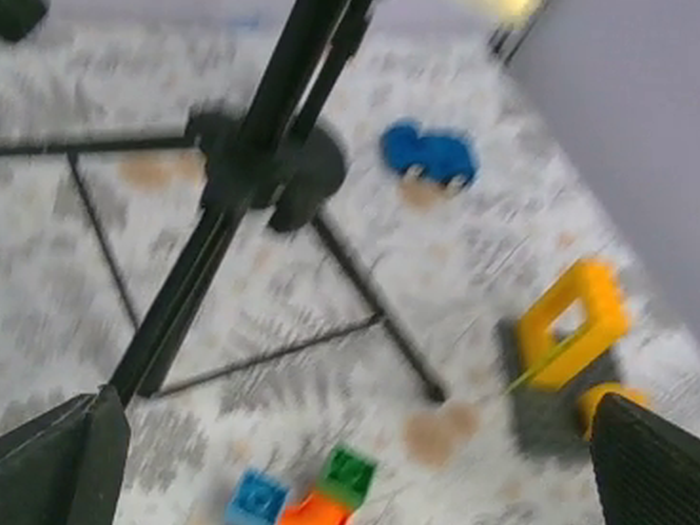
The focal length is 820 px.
- point (307, 122) distance to camera (mm): 727
- point (139, 179) camera depth (mm): 669
- viewer distance to point (278, 10) (mm): 862
- point (236, 92) camera distance (mm): 785
